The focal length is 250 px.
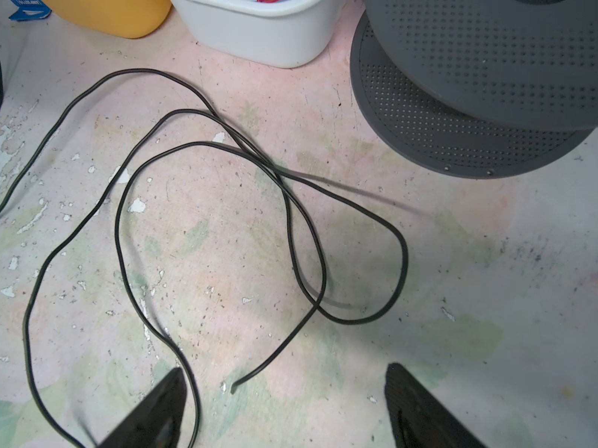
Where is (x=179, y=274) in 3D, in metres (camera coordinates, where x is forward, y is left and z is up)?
(0.206, 0.101, -0.041)

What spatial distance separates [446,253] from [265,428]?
0.18 meters

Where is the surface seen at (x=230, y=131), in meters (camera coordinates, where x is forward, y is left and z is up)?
(0.227, 0.062, 0.078)

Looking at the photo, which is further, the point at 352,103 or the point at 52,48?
the point at 52,48

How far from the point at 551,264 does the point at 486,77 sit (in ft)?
0.44

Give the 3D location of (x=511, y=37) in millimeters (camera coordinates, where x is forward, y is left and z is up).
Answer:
(152, -116, 97)

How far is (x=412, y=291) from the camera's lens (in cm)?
19.2

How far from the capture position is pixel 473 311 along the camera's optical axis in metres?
0.19

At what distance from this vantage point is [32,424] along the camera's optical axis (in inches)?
7.48

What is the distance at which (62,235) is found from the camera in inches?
8.69

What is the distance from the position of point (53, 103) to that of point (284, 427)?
0.36 meters

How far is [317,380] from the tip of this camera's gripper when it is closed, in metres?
0.11

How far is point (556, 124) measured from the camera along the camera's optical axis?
14.0cm

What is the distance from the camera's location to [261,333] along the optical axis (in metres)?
0.19

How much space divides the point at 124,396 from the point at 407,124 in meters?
0.31

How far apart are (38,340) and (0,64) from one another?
0.941 feet

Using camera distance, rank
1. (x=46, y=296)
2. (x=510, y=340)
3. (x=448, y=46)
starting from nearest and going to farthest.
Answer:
(x=448, y=46) < (x=510, y=340) < (x=46, y=296)

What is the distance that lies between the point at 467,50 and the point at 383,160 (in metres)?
0.08

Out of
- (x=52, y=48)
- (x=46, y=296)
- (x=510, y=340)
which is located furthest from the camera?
(x=52, y=48)

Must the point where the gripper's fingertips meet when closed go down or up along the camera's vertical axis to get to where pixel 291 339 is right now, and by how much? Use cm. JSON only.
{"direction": "down", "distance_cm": 2.9}

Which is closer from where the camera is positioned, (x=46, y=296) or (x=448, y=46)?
(x=448, y=46)

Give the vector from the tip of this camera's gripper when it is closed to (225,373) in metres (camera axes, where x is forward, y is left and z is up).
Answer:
(0.097, 0.050, -0.054)

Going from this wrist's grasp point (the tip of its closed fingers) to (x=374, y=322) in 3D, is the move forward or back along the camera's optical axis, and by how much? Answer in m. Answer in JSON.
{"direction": "forward", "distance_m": 0.098}

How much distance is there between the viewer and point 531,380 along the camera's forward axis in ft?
0.58

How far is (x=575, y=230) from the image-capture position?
194 millimetres

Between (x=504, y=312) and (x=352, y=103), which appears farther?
(x=352, y=103)

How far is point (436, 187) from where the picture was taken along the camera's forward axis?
206 mm
